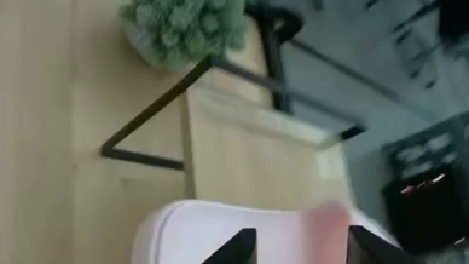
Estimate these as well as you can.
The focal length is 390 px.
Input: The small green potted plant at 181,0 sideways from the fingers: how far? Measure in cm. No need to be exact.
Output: Around 9 centimeters to the left.
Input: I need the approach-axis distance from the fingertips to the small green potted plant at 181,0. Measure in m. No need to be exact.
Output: About 0.31 meters, forward only.
